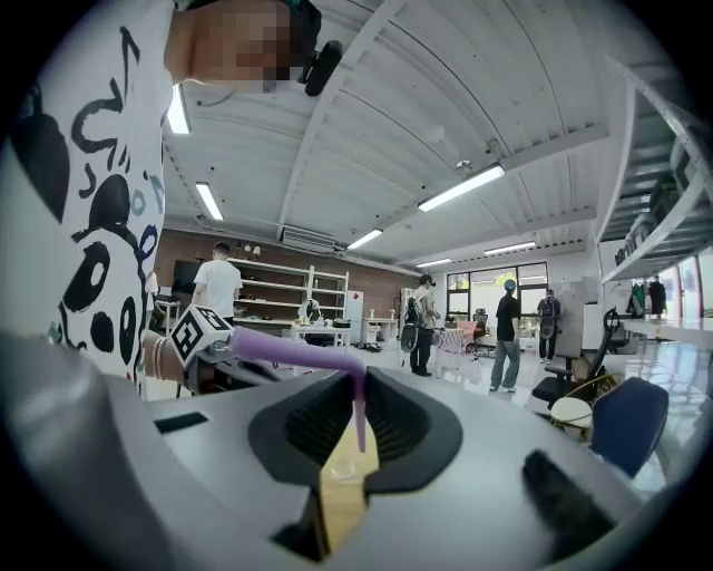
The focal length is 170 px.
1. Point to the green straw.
I can't find the green straw in this picture.
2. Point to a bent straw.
column 295, row 354
